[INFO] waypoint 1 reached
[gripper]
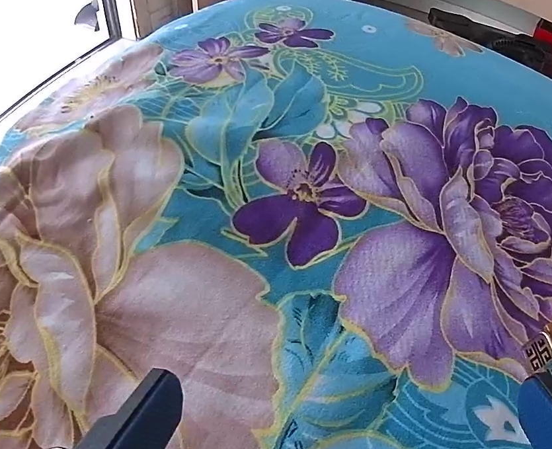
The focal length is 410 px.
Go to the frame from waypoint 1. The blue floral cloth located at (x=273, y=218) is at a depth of 20.4 centimeters.
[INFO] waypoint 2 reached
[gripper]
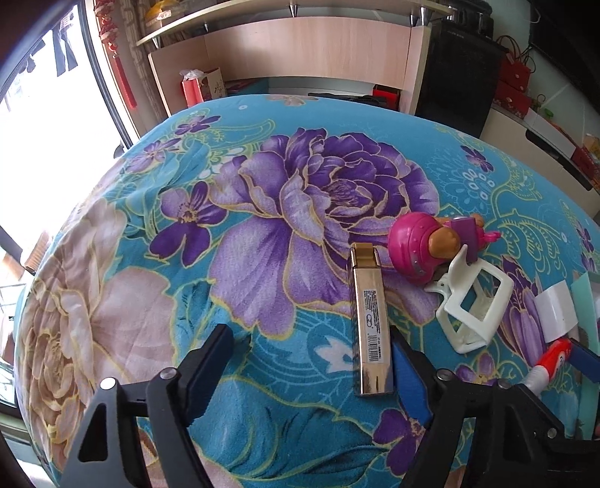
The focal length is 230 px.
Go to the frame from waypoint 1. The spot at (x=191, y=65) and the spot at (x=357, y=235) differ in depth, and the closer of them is the spot at (x=357, y=235).
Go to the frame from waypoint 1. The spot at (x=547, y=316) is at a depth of 16.4 centimeters.
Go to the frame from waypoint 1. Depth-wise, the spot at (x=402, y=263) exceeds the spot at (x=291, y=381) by 3.4 centimeters.
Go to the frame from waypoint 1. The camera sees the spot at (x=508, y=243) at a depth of 19.0 centimeters.
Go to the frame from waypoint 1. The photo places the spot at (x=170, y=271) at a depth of 18.4 centimeters.
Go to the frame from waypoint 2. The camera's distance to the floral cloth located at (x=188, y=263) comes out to 14.4 centimeters.
